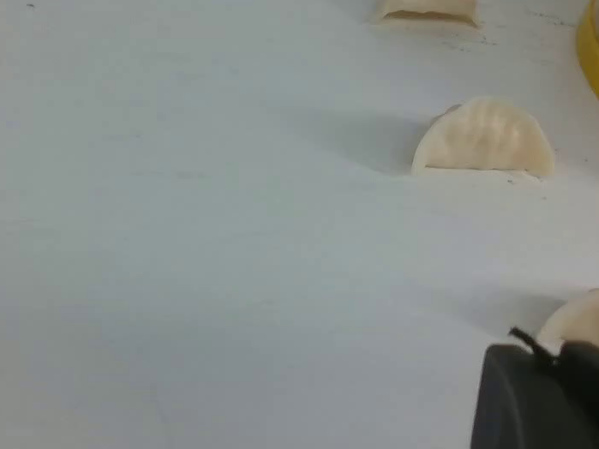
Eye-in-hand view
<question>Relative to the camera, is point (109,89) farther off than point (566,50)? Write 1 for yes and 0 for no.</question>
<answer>0</answer>
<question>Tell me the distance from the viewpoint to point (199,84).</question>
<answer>In camera coordinates, point (199,84) has a depth of 31.9 centimetres.</answer>
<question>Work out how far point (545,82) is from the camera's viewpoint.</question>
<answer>From the lens, point (545,82) is about 37.8 centimetres away.</answer>
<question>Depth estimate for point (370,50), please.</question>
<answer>Point (370,50) sits 36.6 centimetres from the camera.</answer>
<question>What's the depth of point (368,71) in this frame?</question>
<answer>The camera sees point (368,71) at a depth of 35.2 centimetres.</answer>
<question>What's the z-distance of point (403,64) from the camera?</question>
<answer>Seen from the camera, point (403,64) lies at a depth of 36.2 centimetres.</answer>
